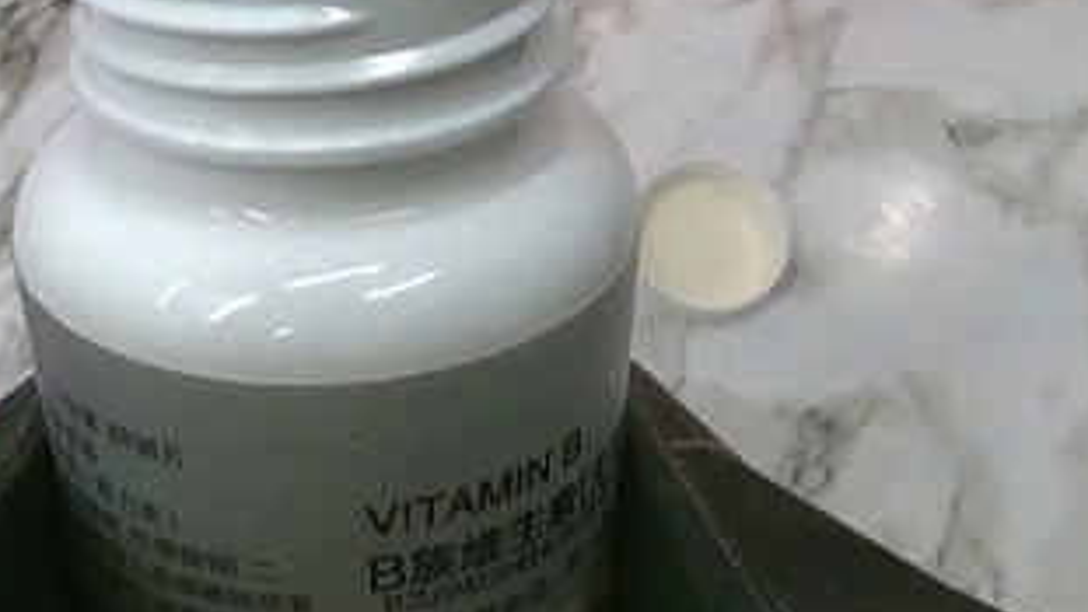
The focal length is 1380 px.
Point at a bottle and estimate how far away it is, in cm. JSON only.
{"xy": [330, 222], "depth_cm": 9.2}
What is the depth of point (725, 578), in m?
0.087
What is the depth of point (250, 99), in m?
0.088
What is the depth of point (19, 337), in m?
0.374
